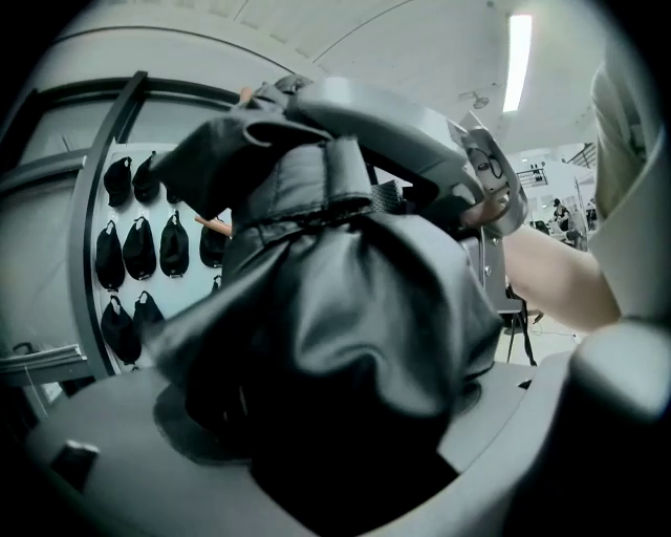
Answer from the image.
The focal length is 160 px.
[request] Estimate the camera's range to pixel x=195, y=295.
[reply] 574 mm
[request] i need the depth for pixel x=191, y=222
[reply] 578 mm
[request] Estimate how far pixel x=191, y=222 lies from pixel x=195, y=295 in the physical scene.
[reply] 340 mm
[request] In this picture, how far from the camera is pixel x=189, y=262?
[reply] 566 mm
